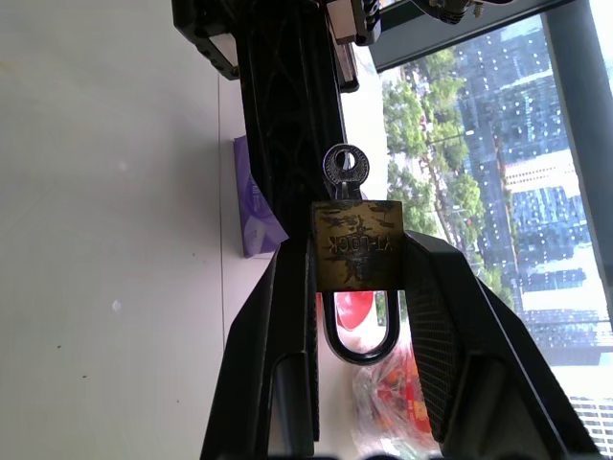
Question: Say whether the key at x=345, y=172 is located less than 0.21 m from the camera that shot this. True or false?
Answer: True

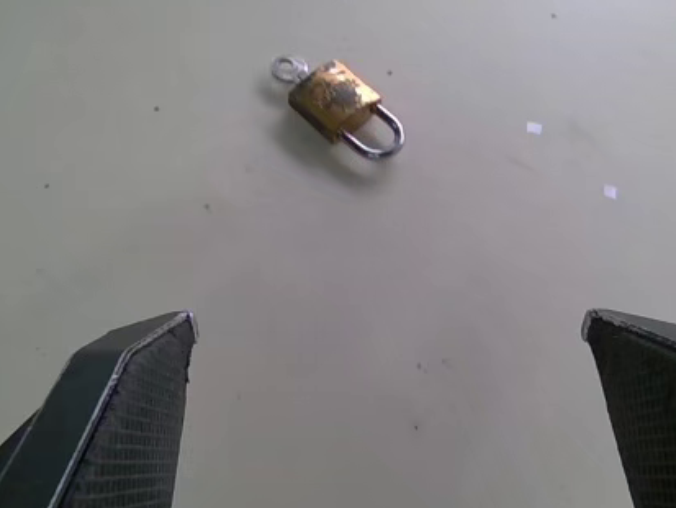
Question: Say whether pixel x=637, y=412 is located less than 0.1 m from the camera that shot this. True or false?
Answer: True

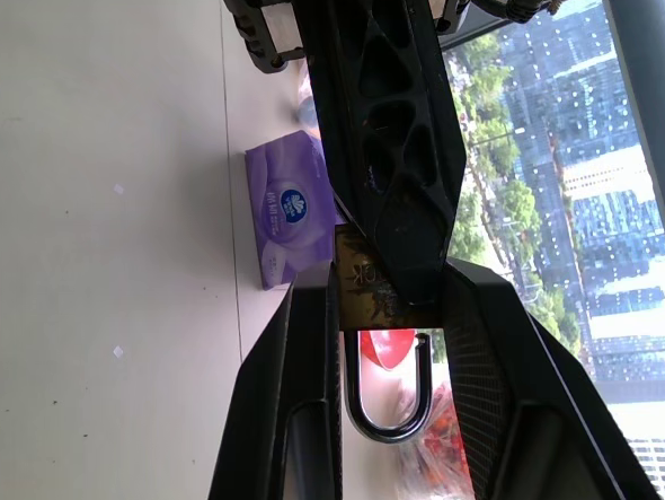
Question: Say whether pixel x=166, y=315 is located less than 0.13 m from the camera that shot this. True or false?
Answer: False

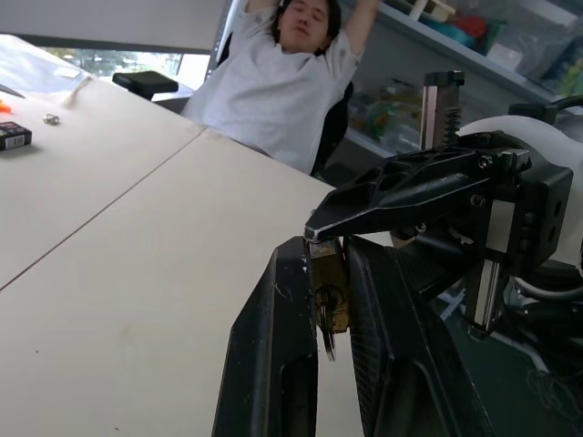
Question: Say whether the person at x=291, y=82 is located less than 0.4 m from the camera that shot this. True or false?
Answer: False

